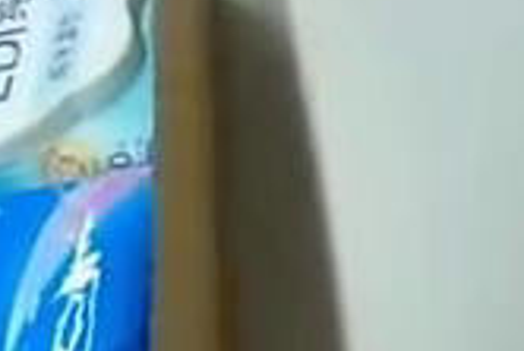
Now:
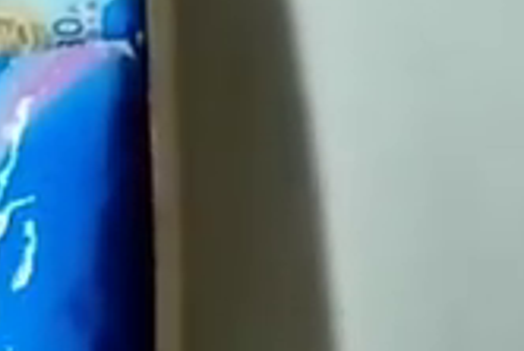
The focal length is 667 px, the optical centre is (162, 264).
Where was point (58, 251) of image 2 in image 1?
[110, 325]
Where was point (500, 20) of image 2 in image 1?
[502, 129]
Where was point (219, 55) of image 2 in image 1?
[257, 189]
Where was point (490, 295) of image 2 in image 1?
out of view
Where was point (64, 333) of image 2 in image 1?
out of view
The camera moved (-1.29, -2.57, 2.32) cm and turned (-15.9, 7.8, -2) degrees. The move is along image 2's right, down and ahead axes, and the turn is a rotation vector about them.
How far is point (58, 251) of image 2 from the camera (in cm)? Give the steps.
In image 1: (110, 325)
Lens distortion: small
Without the rotation = (110, 325) rotated by (15.9, -7.8, 2) degrees = (16, 134)
Parallax in y = 134 - 251 = -117 px
Pixels from centre = 134 - 264 = -130 px
Depth = (focal length × move down - pixels from centre × move ahead) / parallax = (667 × (-2.57) - (-130) × 2.32) / (-117) = (-1714.19 - (-301.6)) / (-117) = -1412.59 / (-117) = 12.1 cm
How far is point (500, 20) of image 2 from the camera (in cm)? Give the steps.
In image 1: (502, 129)
Lens distortion: too large to triangulate
Depth by eye ≈ 18.6 cm
